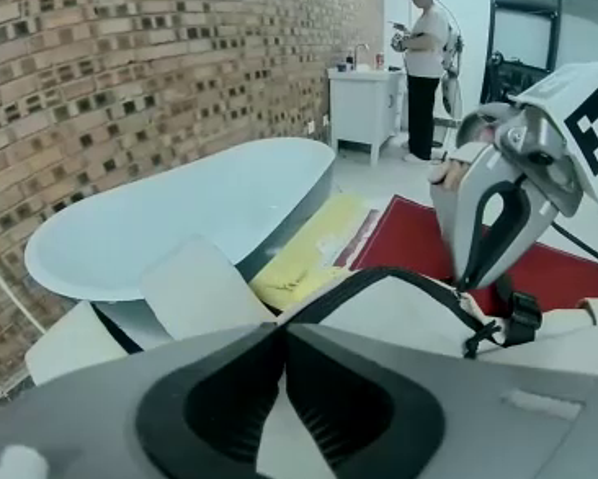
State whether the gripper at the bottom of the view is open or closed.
Closed, or nearly so
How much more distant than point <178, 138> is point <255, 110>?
335 millimeters.
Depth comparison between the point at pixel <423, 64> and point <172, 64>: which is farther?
The point at pixel <423, 64>.
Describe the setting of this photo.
It is an indoor room with a brick-patterned wall, a pale floor and bathroom fixtures.
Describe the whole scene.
A camera looks out over a gripper into a room with a brick-patterned wall and a large white bathtub. Beside the tub are a yellow item and a red surface, with another gripper-like device on the right. In the background, a person in a white top and dark trousers stands next to a white sink cabinet.
